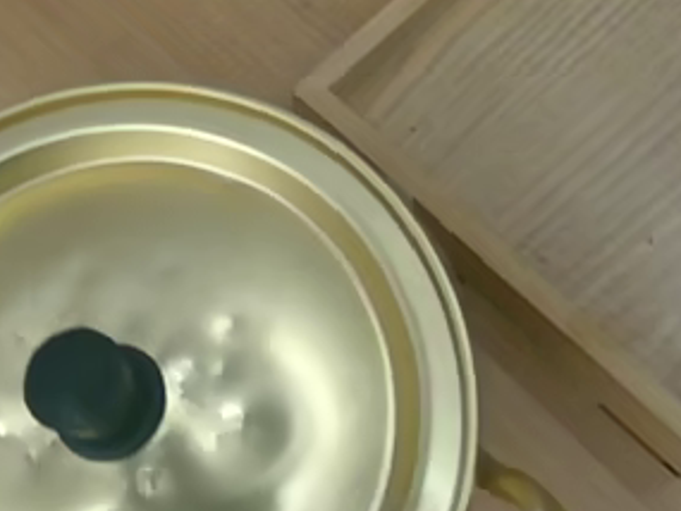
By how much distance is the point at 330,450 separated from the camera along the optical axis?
0.210m

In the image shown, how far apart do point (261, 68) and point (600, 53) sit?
0.359 feet

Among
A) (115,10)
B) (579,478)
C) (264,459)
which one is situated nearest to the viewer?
(264,459)

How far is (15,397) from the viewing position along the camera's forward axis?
0.212m

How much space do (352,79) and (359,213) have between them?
88mm

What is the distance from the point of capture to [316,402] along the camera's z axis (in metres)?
0.214

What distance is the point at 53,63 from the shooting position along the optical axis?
333mm

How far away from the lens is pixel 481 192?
0.299 metres

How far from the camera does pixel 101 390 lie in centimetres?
18.7

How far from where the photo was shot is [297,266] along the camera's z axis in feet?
0.746

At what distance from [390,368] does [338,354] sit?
0.041 feet

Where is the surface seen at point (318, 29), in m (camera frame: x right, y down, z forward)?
(-0.009, -0.078, 0.332)

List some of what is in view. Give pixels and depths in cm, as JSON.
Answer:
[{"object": "lid", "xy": [232, 314], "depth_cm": 22.1}]

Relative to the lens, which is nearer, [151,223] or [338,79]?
[151,223]

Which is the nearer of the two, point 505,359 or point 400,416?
point 400,416

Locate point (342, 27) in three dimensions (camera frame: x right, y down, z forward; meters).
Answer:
(0.000, -0.078, 0.332)

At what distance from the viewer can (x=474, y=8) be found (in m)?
0.321

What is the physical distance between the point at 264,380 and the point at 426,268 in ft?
0.153
